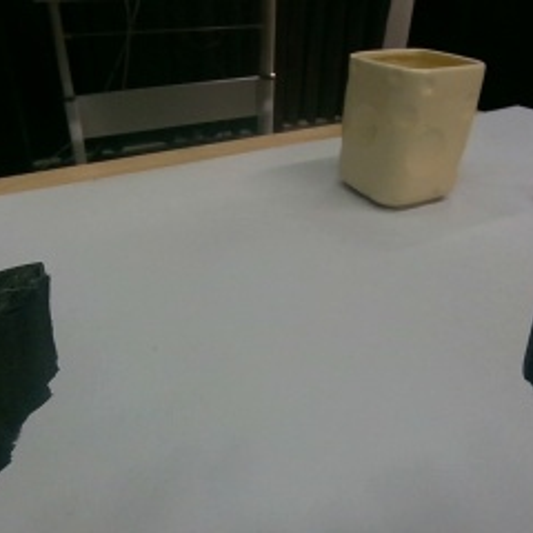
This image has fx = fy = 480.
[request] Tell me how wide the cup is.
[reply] 0.100 metres
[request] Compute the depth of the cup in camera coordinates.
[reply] 0.344 metres
